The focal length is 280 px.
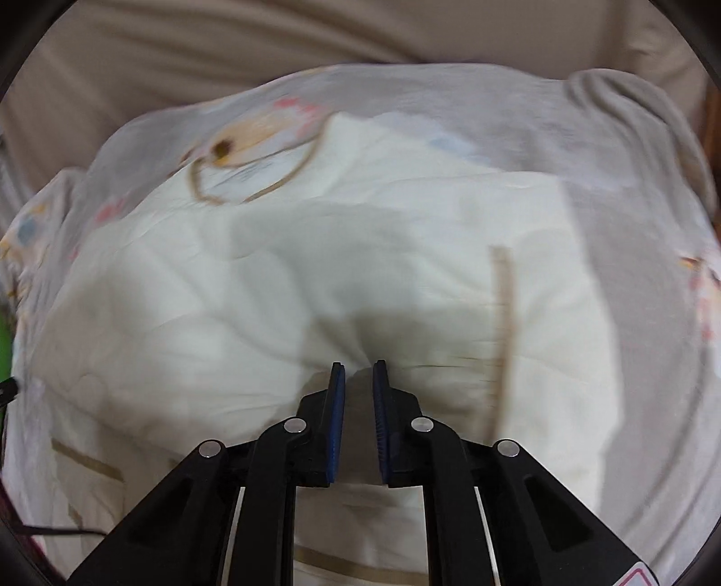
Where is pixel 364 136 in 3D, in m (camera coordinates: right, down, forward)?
(0.002, -0.142, 0.208)

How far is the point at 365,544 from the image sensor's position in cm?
8.5

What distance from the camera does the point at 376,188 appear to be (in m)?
0.182

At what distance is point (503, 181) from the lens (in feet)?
0.530

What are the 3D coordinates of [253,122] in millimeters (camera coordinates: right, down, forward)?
(-133, -221, 272)

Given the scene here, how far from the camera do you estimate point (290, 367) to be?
0.125 meters

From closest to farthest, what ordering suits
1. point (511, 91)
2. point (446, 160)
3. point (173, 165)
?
1. point (446, 160)
2. point (511, 91)
3. point (173, 165)

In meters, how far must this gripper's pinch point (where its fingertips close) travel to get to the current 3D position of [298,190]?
0.152

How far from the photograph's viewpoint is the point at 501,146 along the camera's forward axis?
225 mm

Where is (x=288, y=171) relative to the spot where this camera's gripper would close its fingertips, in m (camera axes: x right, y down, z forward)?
(-0.066, -0.153, 0.094)

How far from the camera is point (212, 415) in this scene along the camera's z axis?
11.4cm

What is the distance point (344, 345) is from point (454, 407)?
5.6 cm

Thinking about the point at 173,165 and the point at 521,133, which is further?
the point at 173,165

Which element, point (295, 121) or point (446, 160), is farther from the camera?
point (295, 121)

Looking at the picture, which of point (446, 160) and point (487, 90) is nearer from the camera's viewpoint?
point (446, 160)

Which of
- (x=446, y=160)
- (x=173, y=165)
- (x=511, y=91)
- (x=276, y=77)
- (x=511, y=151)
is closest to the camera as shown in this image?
(x=446, y=160)

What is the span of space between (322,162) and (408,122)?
0.115 m

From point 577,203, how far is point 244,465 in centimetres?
29.6

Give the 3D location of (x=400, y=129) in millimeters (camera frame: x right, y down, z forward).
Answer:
(39, -175, 241)

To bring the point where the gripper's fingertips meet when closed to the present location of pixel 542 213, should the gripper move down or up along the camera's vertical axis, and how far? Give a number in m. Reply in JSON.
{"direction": "up", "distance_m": 0.095}

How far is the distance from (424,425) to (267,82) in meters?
0.515

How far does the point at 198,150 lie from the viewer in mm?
282

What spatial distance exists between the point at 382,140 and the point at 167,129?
440mm

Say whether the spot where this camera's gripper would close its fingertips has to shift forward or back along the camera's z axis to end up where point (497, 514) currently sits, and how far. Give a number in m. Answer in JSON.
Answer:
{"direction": "back", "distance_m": 0.078}

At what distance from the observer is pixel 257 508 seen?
4.7cm

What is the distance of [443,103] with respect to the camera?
10.16 inches

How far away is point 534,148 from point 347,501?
33.0cm
